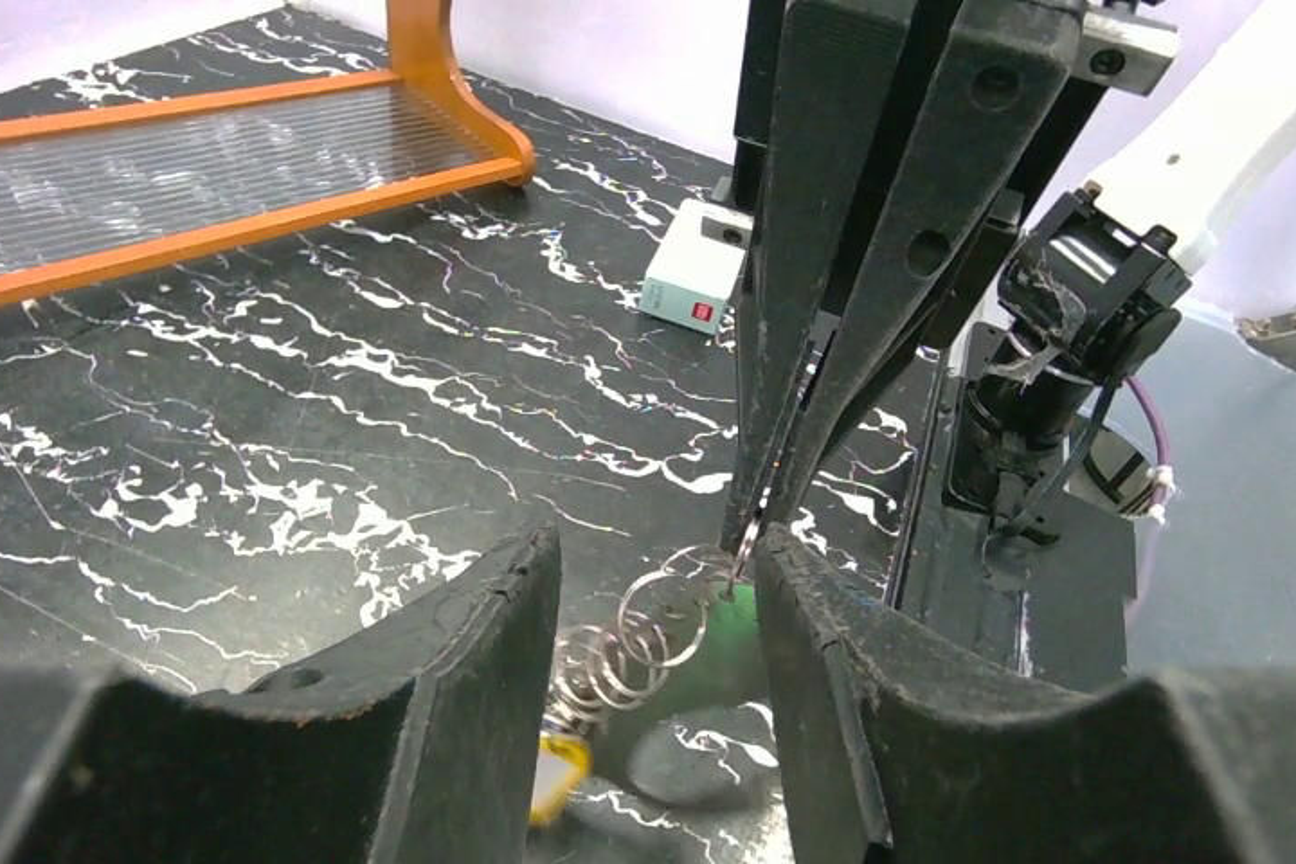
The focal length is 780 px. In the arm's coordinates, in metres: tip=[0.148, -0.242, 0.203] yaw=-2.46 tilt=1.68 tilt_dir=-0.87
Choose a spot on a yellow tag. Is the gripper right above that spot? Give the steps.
Yellow tag: pixel (571, 756)
Spot straight below the gripper: (553, 862)
Offset right in the picture ≈ 0.002 m
Offset up in the picture ≈ 0.034 m
Picture right, in the arm's axes = (cos(yaw), sin(yaw)) = (cos(-2.46), sin(-2.46)) = (-0.777, -0.630)
Picture up, in the arm's axes = (-sin(yaw), cos(yaw)) = (0.630, -0.777)
Move = offset right × picture right + offset up × picture up = 0.002 × (-0.777, -0.630) + 0.034 × (0.630, -0.777) = (0.020, -0.028) m
Goal = tip + move = (0.148, -0.242) + (0.020, -0.028) = (0.168, -0.270) m
Length of the move = √(0.020² + (-0.028)²) = 0.034 m
Lined up (within 0.02 m)? 0.034 ≥ 0.02, so no
